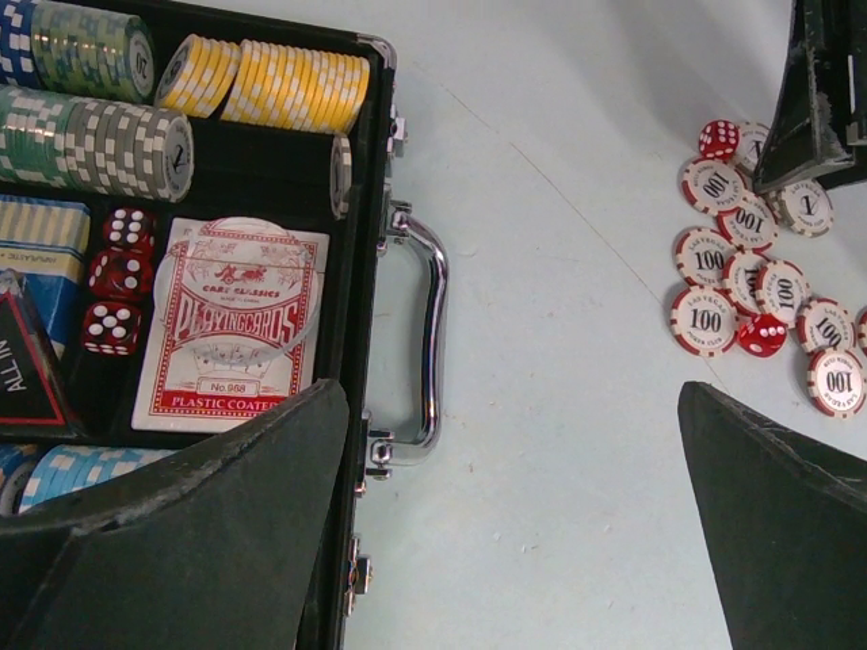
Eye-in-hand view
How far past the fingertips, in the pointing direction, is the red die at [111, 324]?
65 mm
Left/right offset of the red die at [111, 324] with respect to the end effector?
157 mm left
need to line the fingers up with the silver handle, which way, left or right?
Left
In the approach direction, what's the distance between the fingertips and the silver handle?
36 mm
